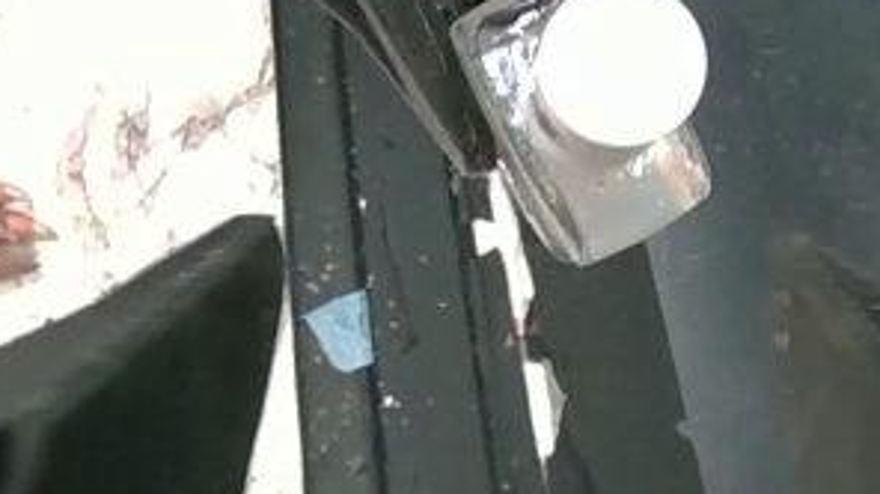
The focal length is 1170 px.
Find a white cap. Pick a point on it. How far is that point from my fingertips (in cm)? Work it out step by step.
Where the fingertips would meet: at (513, 266), depth ~ 14.9 cm
White cap: at (625, 52), depth ~ 10.7 cm
Forward = object depth - fingertip depth = 10.7 - 14.9 = -4.2 cm
Right of the fingertips ~ 1.2 cm
Down from the fingertips ~ -2.5 cm
Distance = sqrt(forward**2 + right**2 + down**2) = sqrt((-4.2)**2 + 1.2**2 + (-2.5)**2) = 5.0 cm
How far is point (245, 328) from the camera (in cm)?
13.4
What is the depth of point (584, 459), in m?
0.461
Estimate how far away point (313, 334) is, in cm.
47.6
